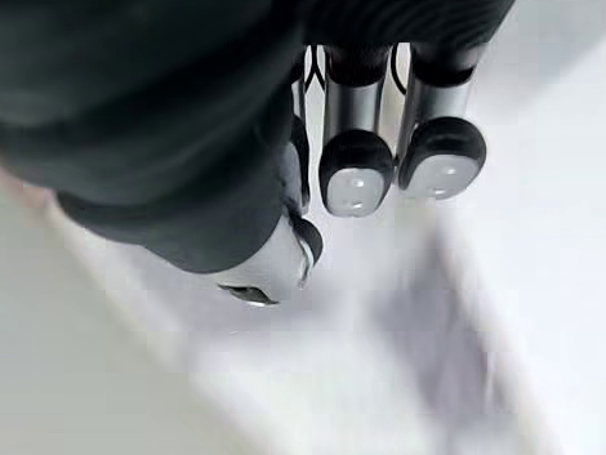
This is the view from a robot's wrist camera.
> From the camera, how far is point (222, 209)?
Approximately 64mm.
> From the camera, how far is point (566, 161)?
Approximately 125mm.
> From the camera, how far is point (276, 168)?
Approximately 72mm.
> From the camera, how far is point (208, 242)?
Approximately 71mm.
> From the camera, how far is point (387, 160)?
Approximately 108mm.
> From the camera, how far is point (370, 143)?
Approximately 110mm.
